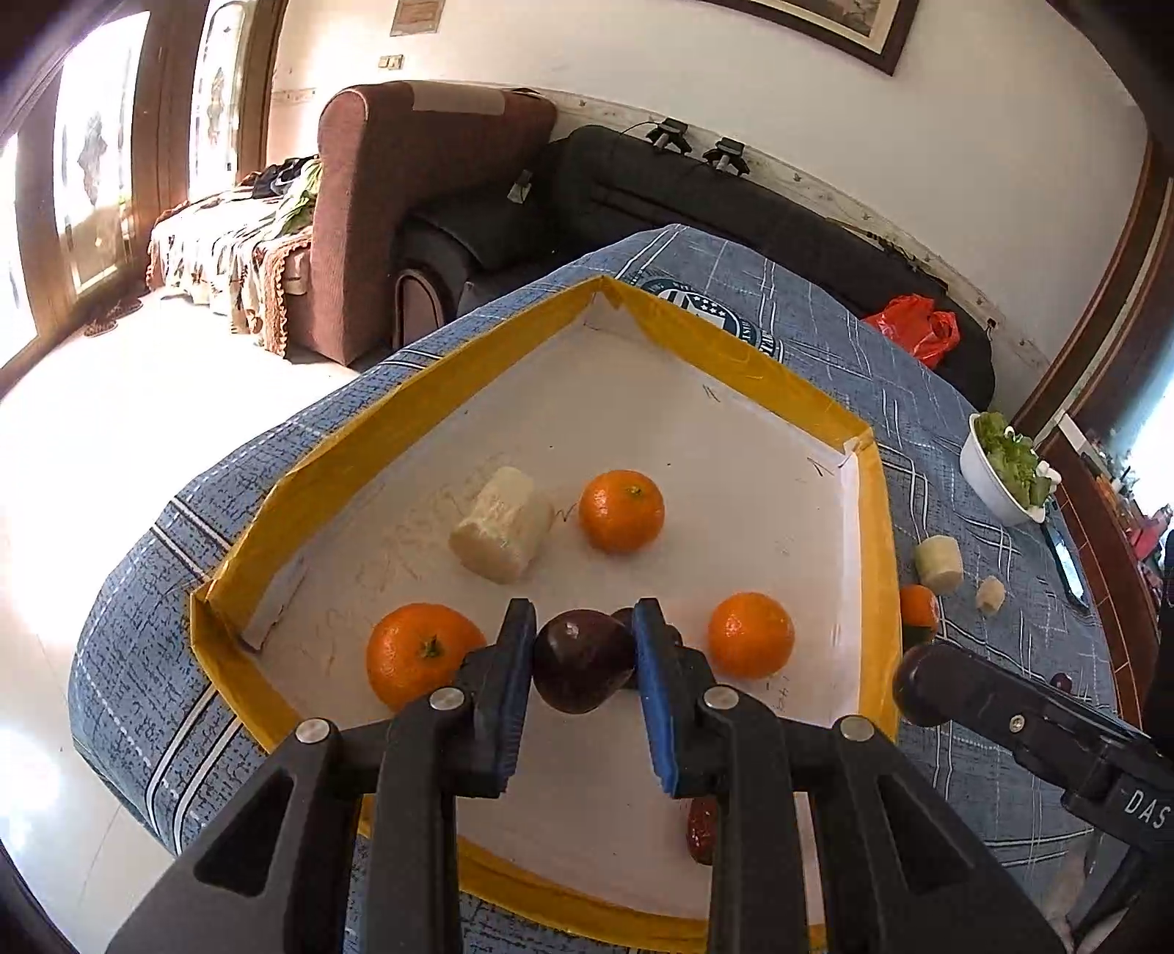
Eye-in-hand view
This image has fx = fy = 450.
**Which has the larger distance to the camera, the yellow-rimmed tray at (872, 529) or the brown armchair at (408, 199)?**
The brown armchair is further away.

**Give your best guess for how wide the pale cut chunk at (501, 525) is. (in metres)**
About 0.030 m across.

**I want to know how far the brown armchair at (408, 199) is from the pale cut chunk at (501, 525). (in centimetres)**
I get 130.9 cm.

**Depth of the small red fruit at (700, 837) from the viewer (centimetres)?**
Roughly 10.8 cm from the viewpoint.

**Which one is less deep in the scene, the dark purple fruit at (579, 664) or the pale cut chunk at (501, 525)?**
It looks like the dark purple fruit is nearer.

